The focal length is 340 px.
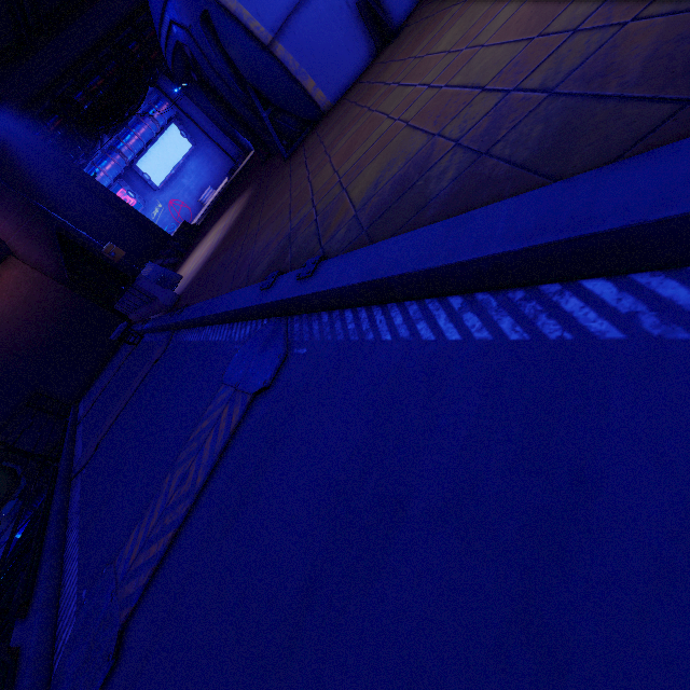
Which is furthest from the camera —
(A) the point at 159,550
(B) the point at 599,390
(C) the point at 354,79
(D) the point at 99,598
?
(C) the point at 354,79

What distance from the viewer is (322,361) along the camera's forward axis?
2.32 meters

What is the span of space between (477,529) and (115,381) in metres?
10.8

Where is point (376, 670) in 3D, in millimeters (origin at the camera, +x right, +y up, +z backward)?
(99, -1011, -1073)

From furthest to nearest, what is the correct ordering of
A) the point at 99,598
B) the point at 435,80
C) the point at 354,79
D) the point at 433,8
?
the point at 354,79, the point at 433,8, the point at 435,80, the point at 99,598

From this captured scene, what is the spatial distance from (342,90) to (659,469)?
9580mm

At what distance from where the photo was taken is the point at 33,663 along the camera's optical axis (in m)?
2.67

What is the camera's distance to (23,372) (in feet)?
43.5

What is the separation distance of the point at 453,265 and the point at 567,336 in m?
0.64

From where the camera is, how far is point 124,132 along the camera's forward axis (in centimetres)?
3322

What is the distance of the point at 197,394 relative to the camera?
383 centimetres

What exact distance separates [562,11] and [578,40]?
661 millimetres

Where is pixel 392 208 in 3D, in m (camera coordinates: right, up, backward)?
(0.36, 1.03, -2.61)

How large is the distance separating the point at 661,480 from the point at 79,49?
1099 inches

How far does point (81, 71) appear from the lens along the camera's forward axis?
62.5 feet

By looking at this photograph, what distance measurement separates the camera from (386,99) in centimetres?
474

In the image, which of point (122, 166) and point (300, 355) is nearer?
point (300, 355)

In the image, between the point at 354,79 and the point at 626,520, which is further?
the point at 354,79

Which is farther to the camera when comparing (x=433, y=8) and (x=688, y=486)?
(x=433, y=8)

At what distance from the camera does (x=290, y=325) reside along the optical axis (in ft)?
10.0

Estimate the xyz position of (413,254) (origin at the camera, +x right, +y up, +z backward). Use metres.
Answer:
(0.39, 0.51, -1.97)

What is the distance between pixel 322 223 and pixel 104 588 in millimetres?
3721

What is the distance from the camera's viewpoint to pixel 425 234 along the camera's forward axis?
2004mm
